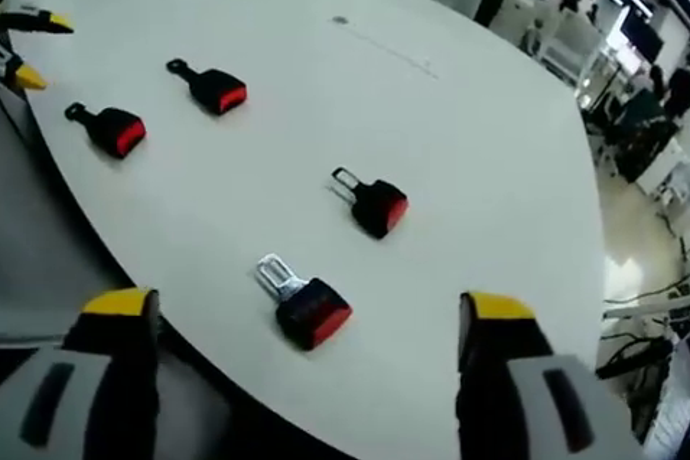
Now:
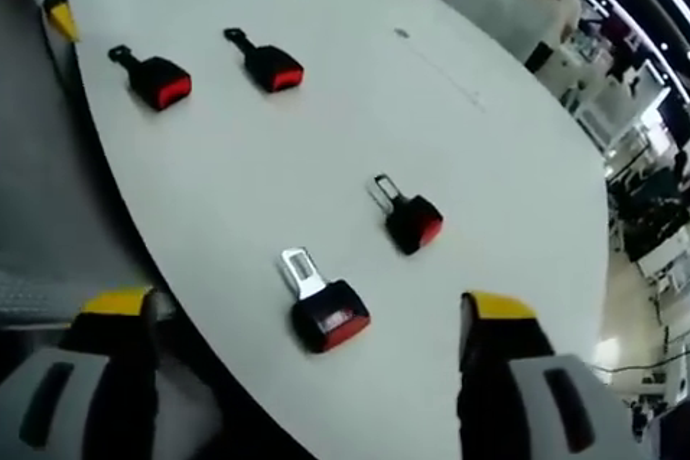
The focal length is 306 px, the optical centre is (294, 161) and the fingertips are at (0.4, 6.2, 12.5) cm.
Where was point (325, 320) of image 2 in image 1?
[309, 318]
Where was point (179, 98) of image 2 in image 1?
[137, 142]
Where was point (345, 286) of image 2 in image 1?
[320, 283]
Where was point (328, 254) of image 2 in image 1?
[301, 253]
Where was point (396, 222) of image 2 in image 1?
[361, 211]
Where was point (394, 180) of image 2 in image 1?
[352, 171]
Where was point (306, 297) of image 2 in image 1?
[287, 300]
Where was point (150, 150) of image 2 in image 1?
[122, 197]
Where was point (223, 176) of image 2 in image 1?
[190, 205]
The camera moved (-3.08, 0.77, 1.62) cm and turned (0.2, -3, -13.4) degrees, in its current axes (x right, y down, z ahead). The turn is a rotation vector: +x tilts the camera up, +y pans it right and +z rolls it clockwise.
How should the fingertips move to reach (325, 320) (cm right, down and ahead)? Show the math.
In image 1: (309, 318)
Lens distortion: too large to triangulate
Depth by eye ≈ 20.0 cm
Right of the camera ≈ 2.3 cm
Down from the camera ≈ 11.6 cm
Offset = (right, down, depth) − fingertips = (2.3, 11.6, 20.0) − (0.4, 6.2, 12.5) = (1.9, 5.4, 7.5) cm
Between the fingers? no
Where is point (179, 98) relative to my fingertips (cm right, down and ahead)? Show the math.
In image 1: (137, 142)
Lens distortion: too large to triangulate
Depth by eye ≈ 32.0 cm
Right of the camera ≈ -12.9 cm
Down from the camera ≈ -7.0 cm
Offset = (right, down, depth) − fingertips = (-12.9, -7.0, 32.0) − (0.4, 6.2, 12.5) = (-13.3, -13.2, 19.5) cm
Between the fingers? no
